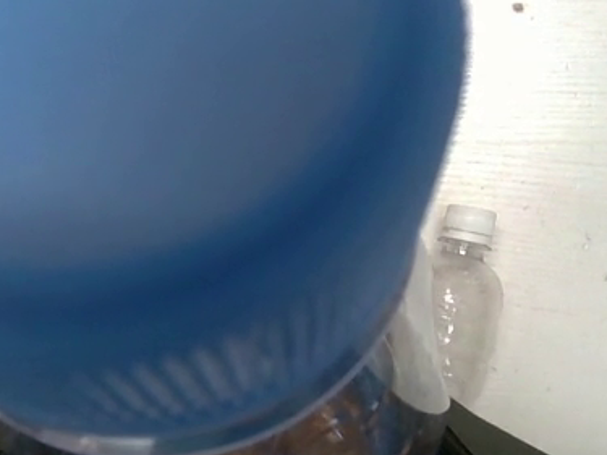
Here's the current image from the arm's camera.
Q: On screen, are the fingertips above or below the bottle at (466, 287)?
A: Below.
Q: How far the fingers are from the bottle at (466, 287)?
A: 30.5 cm.
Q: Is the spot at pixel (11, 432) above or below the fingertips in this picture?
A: Below.
